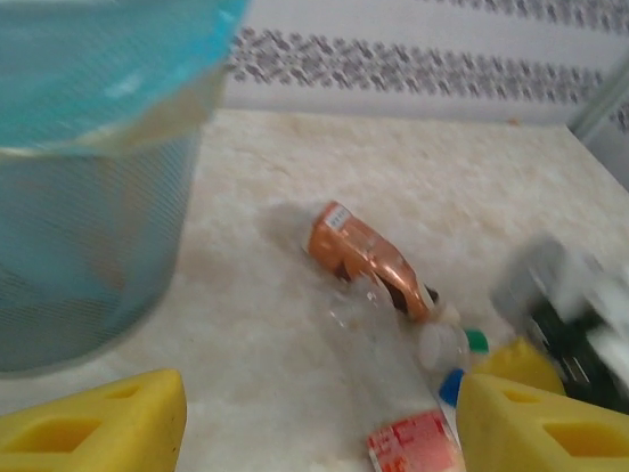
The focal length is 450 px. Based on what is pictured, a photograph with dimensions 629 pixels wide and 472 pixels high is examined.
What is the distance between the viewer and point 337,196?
1.729 ft

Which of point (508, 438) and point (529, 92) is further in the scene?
point (529, 92)

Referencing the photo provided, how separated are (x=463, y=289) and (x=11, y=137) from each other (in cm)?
43.8

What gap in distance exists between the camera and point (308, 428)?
1.137 ft

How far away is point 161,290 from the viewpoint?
14.24 inches

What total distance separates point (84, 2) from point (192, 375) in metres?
0.28

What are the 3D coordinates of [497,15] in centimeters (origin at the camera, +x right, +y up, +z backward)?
(25.3, 30.5, -60.9)

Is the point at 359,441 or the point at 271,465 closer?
the point at 271,465

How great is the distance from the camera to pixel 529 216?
23.87 inches

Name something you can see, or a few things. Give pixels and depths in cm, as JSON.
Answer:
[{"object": "orange-brown bottle", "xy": [360, 257], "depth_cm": 40.2}]

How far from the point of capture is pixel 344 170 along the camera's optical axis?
0.56 m

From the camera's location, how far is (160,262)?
321mm

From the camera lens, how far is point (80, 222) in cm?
21.1

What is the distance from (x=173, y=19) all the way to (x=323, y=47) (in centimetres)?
43.5

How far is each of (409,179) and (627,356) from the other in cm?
45.1

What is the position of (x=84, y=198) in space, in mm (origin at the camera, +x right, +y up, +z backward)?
(-103, 17, -200)

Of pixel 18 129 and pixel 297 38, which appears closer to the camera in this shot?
pixel 18 129

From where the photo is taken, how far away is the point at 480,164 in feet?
2.16
